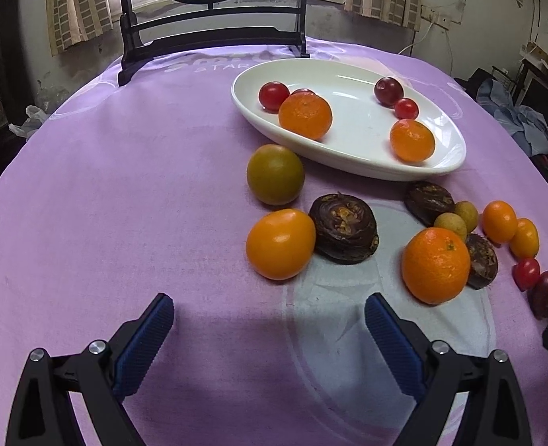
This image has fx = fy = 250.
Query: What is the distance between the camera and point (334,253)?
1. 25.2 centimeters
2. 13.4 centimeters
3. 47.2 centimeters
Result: 2.
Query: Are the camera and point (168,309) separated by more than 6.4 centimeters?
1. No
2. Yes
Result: 2.
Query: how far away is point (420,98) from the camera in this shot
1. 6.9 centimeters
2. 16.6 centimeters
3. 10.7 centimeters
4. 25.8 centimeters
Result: 4.
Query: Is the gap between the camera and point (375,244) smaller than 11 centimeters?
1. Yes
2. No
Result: 2.
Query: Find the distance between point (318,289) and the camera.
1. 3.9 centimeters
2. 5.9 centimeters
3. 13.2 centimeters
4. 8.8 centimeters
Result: 3.
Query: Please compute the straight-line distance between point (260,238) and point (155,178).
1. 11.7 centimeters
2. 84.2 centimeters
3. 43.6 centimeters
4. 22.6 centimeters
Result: 1.
